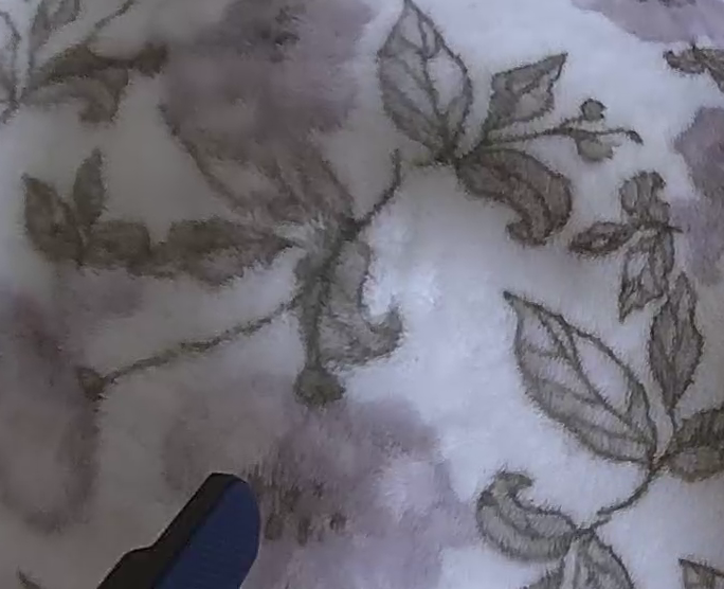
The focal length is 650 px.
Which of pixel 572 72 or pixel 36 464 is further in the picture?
pixel 572 72

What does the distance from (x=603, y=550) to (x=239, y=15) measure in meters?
0.18

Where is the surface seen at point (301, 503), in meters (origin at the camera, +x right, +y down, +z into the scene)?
(-0.016, 0.051, 0.154)

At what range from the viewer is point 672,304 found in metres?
0.16

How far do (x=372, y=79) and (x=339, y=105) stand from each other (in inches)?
0.47

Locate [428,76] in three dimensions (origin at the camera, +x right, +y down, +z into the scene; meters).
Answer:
(0.017, -0.061, 0.175)

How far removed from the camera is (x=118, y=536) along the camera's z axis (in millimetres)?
151

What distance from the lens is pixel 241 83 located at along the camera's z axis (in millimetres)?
173

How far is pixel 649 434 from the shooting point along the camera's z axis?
0.16 metres

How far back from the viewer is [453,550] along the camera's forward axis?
0.15 m

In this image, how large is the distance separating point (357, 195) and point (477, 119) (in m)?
0.04

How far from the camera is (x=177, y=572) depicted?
86 millimetres

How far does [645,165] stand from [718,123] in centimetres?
3.3

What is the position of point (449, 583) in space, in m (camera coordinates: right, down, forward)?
(0.019, 0.072, 0.150)

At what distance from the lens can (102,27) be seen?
0.580ft

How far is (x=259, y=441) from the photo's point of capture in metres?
0.16

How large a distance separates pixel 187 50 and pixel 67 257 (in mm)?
66

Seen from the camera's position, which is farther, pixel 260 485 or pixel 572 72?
pixel 572 72

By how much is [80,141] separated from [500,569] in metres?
0.16

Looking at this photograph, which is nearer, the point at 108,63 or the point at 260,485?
the point at 260,485

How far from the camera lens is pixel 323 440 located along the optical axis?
0.16m
